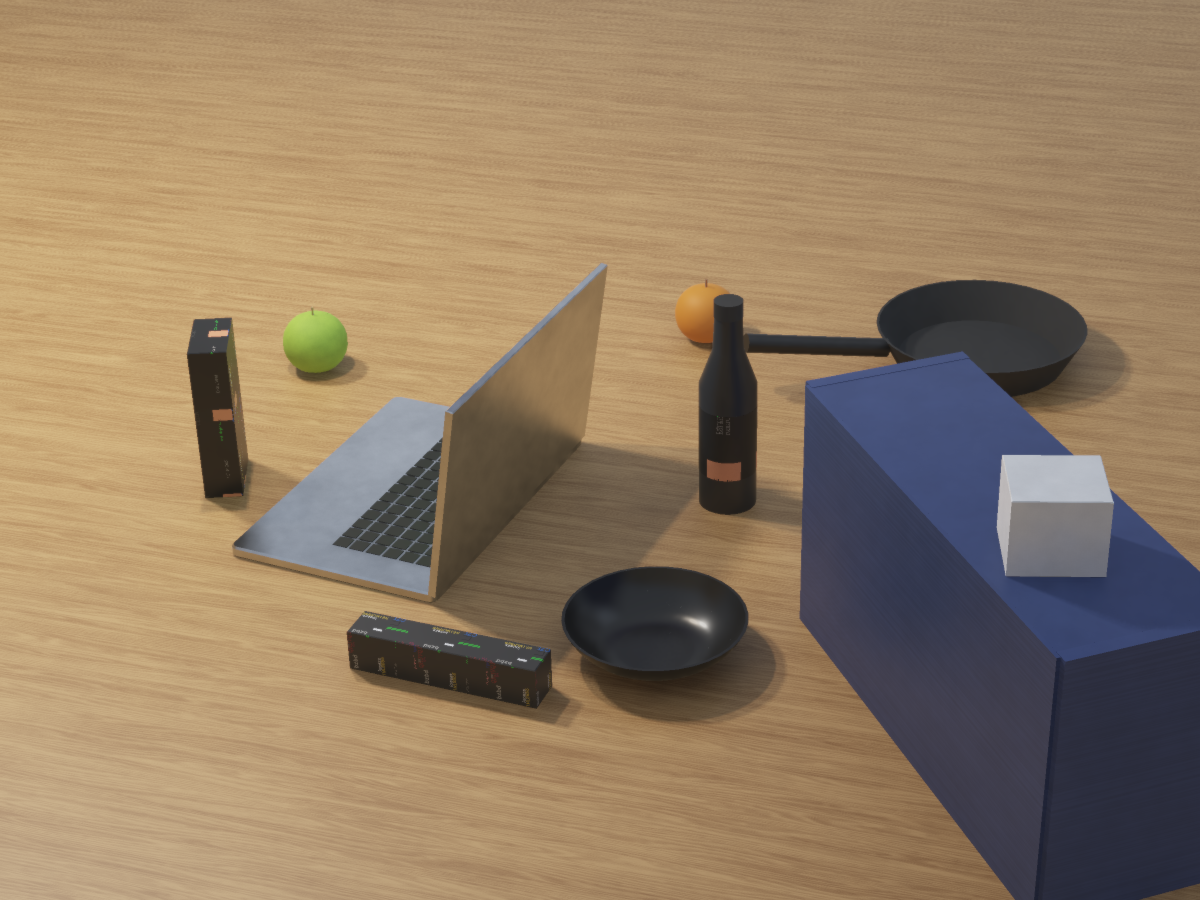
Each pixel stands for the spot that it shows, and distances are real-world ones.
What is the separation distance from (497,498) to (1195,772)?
0.789 metres

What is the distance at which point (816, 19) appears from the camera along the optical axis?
366.1 centimetres

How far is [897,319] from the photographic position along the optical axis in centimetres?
264.9

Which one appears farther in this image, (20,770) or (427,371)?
(427,371)

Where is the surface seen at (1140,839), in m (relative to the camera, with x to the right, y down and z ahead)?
(0.424, 0.305, 1.764)

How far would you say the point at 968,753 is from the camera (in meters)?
1.835

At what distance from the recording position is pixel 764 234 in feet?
9.615

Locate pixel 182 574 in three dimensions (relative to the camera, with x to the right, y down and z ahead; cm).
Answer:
(-41.7, 12.4, 224.9)

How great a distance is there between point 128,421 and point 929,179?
3.844 ft

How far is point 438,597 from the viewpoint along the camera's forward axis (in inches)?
86.41

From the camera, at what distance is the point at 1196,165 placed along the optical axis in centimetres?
309.6

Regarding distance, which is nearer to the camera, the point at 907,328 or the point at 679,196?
the point at 907,328

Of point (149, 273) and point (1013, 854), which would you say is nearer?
point (1013, 854)

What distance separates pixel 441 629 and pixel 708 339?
691mm

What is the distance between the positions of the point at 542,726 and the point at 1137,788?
0.544m

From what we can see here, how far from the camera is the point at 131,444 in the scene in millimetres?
2483

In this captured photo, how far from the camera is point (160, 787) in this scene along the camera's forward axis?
76.85 inches
